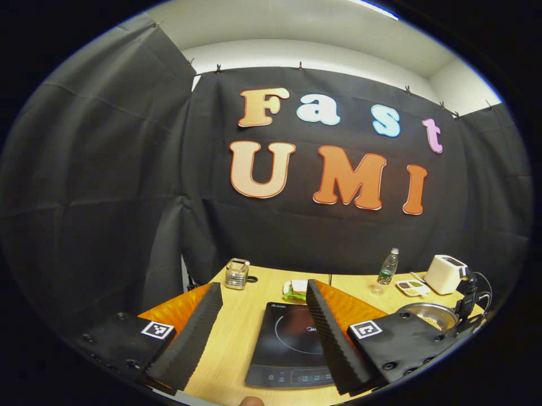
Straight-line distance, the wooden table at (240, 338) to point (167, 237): 569 mm.
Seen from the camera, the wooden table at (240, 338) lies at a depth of 310 mm.
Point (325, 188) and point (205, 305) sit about 756 mm from each other.
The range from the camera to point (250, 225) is 827 mm.
